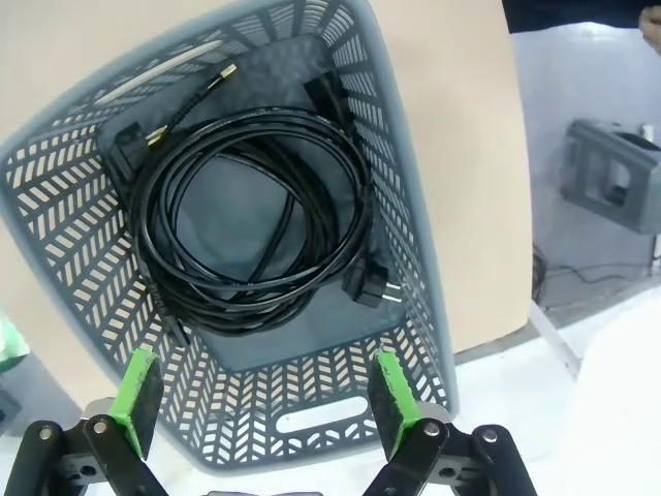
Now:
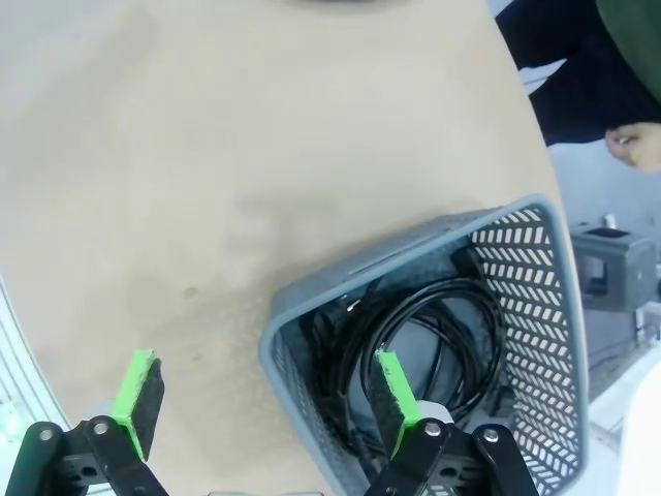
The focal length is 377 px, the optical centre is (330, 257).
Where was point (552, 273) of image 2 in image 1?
[380, 110]
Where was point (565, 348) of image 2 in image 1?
[412, 235]
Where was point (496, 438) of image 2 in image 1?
on the gripper
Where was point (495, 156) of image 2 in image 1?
out of view
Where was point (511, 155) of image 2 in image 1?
out of view
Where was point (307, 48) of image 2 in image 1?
out of view
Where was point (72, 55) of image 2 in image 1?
out of view
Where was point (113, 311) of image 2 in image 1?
out of view
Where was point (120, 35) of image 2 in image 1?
out of view
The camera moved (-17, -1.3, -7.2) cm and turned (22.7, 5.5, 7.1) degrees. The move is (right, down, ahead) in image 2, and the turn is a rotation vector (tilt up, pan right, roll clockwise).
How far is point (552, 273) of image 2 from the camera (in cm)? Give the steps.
In image 1: (380, 110)
Lens distortion: too large to triangulate
Depth ≈ 25.8 cm
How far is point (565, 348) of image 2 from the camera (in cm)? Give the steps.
In image 1: (412, 235)
Lens distortion: too large to triangulate
Depth ≈ 26.9 cm
